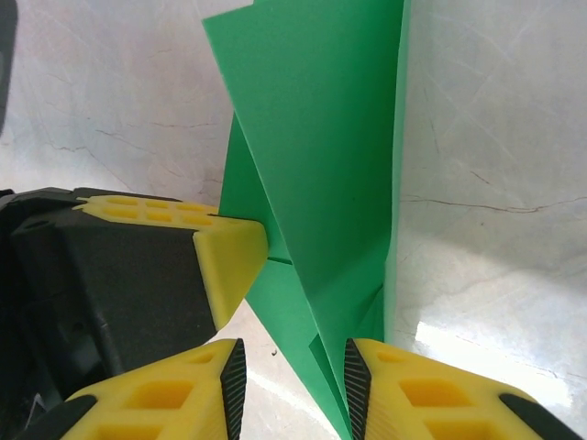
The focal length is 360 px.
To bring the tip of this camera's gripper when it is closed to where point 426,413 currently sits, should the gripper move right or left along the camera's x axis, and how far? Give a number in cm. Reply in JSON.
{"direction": "right", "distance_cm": 2.1}

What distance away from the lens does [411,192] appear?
5.02 inches

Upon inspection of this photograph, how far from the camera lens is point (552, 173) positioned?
0.349 feet

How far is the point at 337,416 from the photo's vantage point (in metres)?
0.153

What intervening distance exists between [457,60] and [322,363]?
0.124 meters

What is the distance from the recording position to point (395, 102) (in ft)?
0.389

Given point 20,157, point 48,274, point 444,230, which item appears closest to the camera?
point 48,274

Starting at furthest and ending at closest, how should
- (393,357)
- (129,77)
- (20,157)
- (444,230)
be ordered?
1. (20,157)
2. (129,77)
3. (444,230)
4. (393,357)

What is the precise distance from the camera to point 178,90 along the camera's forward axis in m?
0.171

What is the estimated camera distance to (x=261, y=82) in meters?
0.090

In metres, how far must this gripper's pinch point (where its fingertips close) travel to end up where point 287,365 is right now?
0.084

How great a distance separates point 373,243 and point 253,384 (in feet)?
0.353

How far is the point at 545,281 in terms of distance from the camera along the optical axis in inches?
4.43

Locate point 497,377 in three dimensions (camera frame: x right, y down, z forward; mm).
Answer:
(73, 55, 125)

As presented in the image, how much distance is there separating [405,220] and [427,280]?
23mm

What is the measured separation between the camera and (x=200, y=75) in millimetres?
163

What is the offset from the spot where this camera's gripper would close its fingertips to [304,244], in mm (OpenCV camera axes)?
(3, -28, 14)

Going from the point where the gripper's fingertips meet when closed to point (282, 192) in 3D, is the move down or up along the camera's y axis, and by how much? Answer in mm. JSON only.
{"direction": "up", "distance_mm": 43}

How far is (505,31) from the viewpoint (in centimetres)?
10.5

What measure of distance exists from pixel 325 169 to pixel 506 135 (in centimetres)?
5.8

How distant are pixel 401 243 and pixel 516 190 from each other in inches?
1.60

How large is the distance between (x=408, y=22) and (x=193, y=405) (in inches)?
4.88

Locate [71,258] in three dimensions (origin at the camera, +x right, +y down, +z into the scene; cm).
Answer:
(-5.9, 1.0, 9.7)

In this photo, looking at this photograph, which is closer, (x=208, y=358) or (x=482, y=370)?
(x=208, y=358)

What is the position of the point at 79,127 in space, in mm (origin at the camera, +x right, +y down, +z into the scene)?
(-126, -56, 214)

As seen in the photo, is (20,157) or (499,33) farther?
(20,157)
